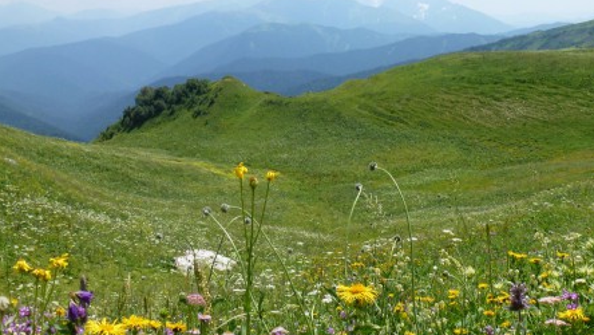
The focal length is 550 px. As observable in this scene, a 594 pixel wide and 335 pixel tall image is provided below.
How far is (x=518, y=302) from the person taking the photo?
217cm

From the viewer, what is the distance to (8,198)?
74.2 feet

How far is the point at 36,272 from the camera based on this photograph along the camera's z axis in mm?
2598

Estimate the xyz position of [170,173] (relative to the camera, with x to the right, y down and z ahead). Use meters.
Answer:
(-11.70, 0.54, 51.97)

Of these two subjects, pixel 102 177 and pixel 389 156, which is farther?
pixel 389 156

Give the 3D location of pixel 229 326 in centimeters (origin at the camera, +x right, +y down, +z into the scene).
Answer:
(-46, 108, 384)

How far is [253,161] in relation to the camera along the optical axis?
68628 millimetres

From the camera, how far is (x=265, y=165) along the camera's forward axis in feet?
221

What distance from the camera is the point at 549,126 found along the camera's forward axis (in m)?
75.6

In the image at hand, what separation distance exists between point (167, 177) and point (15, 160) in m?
20.0

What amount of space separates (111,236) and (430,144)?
5607 cm

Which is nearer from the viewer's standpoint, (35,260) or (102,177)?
(35,260)

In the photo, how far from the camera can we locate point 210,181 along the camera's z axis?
52.6 meters

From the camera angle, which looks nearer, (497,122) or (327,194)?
(327,194)

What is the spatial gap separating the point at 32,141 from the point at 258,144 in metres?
33.8

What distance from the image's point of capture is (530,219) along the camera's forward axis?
20281 mm

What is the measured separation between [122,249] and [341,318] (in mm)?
17946

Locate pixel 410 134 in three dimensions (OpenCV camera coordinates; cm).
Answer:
(1578, -457, 7604)

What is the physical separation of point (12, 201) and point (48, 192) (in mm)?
5193

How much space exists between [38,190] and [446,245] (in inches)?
770

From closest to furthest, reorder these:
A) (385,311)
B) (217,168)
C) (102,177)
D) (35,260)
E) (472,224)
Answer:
(385,311), (35,260), (472,224), (102,177), (217,168)

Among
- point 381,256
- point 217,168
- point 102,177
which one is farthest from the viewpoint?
point 217,168

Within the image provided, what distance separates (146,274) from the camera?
1884 centimetres
